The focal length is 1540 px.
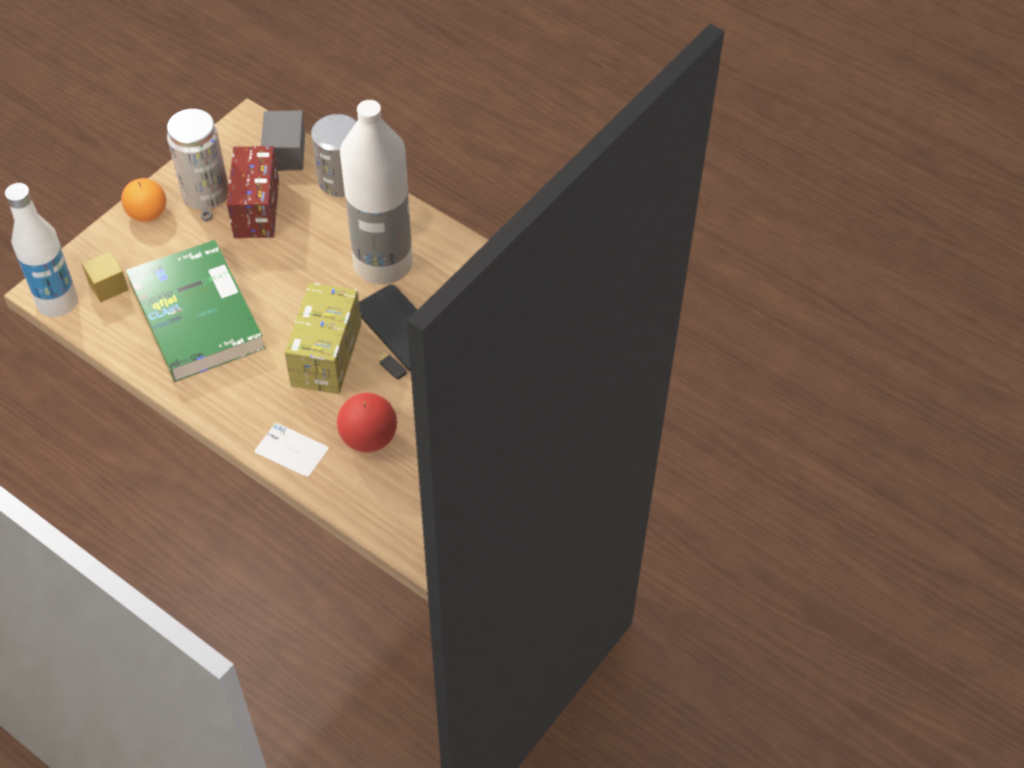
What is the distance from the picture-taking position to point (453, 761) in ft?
7.762

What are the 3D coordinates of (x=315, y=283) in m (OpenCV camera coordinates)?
(-0.274, -0.140, 2.150)

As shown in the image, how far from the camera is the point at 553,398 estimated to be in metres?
1.887

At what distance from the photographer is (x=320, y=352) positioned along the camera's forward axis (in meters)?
2.080

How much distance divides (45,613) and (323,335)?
0.524 meters

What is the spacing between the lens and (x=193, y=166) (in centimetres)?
225.0

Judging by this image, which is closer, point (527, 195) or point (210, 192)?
point (210, 192)

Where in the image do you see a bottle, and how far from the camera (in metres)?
[40, 256], 2.107 metres

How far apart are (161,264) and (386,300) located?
33.1cm

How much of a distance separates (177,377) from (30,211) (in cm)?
29.7

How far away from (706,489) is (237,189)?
1.249m

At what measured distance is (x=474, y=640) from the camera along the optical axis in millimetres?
2132

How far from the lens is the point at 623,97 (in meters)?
3.735

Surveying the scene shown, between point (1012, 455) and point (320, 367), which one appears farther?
point (1012, 455)

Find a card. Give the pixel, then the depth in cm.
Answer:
(291, 449), 208.2 cm

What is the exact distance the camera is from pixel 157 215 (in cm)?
229.8

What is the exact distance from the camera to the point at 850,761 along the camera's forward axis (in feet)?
9.037

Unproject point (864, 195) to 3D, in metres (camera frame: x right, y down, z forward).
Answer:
(0.814, -0.435, 3.554)

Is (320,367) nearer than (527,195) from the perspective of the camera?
Yes
